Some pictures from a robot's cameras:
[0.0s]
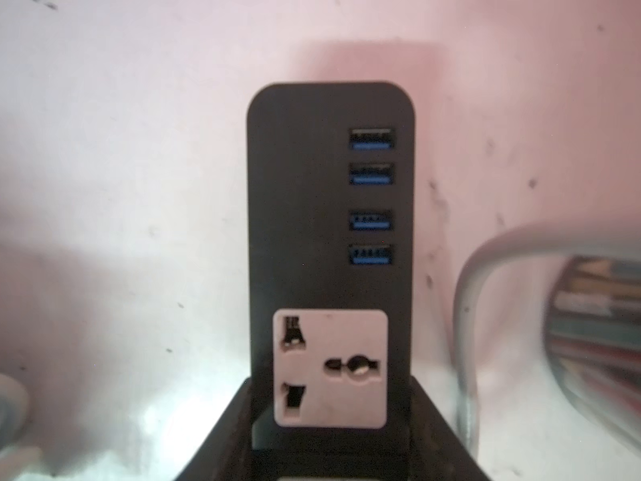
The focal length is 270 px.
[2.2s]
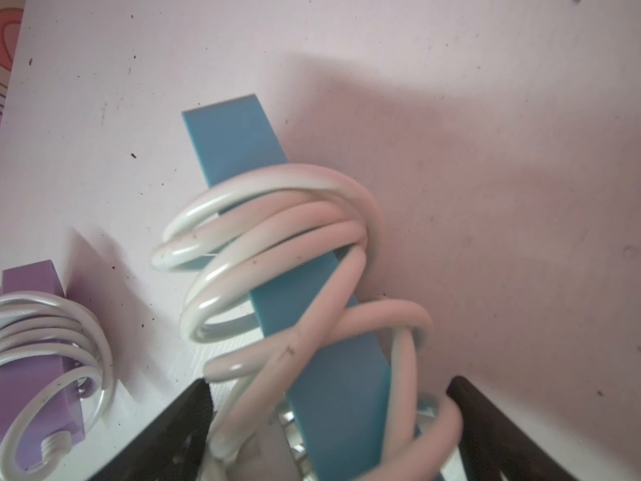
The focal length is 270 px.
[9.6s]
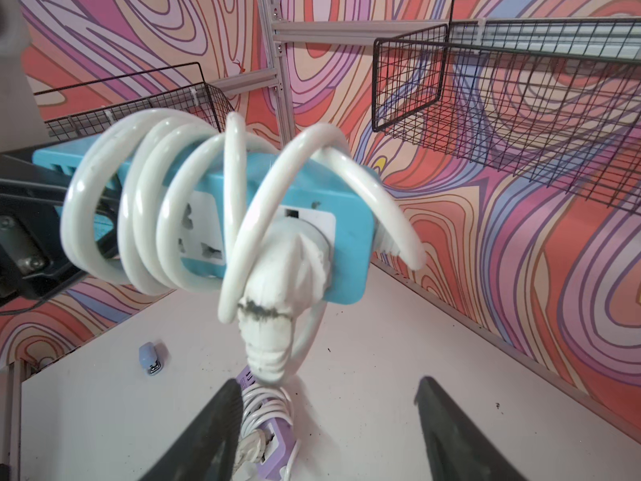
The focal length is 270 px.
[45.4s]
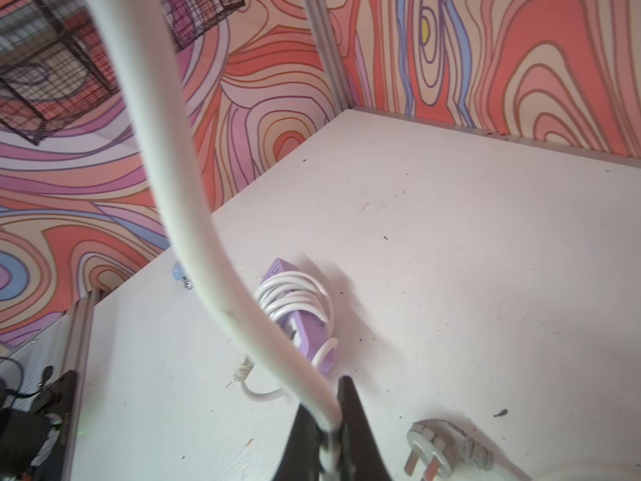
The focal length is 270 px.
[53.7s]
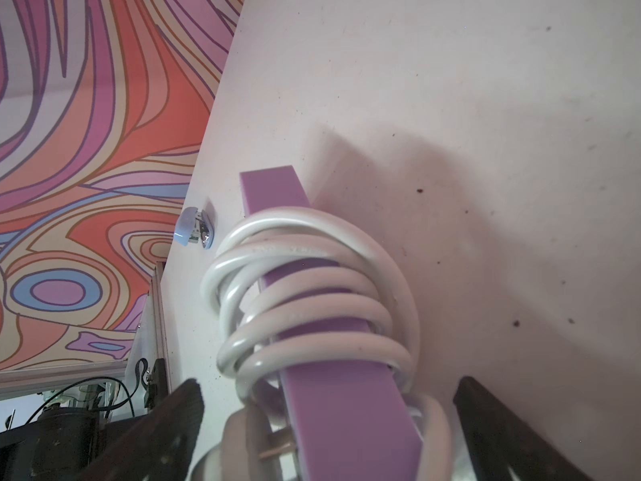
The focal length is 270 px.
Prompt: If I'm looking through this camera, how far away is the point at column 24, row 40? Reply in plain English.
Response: That's 34.4 centimeters.

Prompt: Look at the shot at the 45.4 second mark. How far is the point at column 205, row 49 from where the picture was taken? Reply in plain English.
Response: About 53.5 centimeters from the camera.

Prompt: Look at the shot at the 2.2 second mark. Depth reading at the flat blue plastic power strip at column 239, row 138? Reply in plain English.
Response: Its depth is about 10.3 centimeters.

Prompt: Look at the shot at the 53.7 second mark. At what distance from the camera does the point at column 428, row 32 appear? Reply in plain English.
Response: About 13.2 centimeters from the camera.

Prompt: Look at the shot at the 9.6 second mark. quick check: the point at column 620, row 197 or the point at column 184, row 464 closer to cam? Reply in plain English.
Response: The point at column 184, row 464, it seems.

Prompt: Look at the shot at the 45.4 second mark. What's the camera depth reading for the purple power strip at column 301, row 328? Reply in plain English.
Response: I'd say 24.5 centimeters.

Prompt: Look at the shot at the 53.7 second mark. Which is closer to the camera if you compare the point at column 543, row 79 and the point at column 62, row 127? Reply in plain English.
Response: It looks like the point at column 543, row 79 is nearer.

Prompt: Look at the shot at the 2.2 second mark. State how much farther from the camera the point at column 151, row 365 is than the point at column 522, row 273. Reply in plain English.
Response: It's 10.6 centimeters farther away.

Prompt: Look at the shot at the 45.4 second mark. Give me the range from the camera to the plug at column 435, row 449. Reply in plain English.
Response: The camera is 18.8 centimeters from the plug at column 435, row 449.

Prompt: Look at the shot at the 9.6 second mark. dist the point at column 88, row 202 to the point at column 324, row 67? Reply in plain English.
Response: That's roughly 59.3 centimeters.

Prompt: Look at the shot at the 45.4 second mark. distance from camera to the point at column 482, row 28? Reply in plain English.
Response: The camera is 37.3 centimeters from the point at column 482, row 28.

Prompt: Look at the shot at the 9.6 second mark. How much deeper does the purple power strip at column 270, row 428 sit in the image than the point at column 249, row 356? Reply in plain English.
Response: By about 27.9 centimeters.

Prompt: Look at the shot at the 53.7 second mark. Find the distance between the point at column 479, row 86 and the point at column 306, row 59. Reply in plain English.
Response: 15.6 centimeters or so.

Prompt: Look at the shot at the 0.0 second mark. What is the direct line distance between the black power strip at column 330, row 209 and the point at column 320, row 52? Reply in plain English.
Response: Straight line: 6.3 centimeters.

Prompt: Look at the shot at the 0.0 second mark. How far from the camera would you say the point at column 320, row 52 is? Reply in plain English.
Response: Estimated at 10.3 centimeters.

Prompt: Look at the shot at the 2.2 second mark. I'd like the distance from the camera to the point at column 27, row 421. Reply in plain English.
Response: Estimated at 15.8 centimeters.

